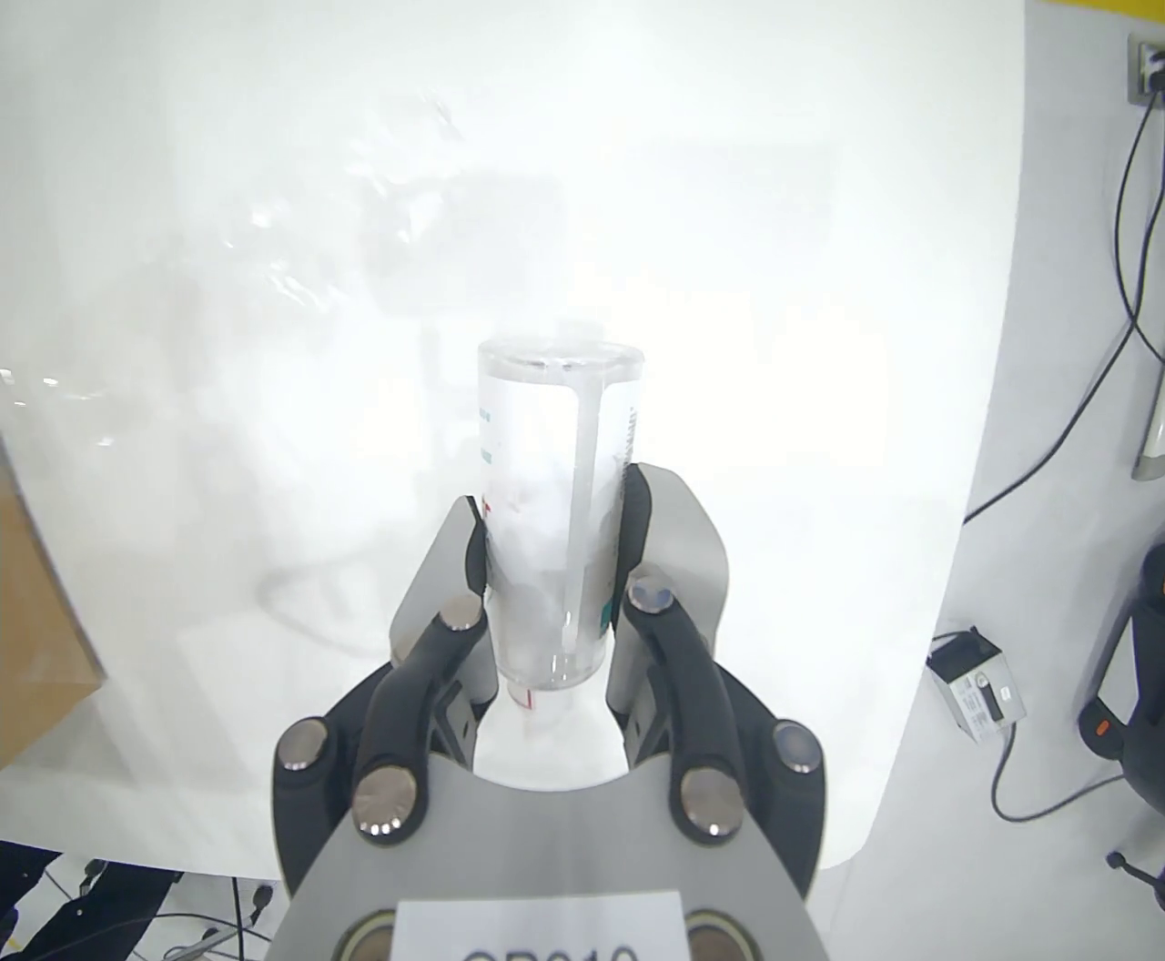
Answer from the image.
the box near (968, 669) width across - 138 mm.
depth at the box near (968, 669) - 845 mm.
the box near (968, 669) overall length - 216 mm.
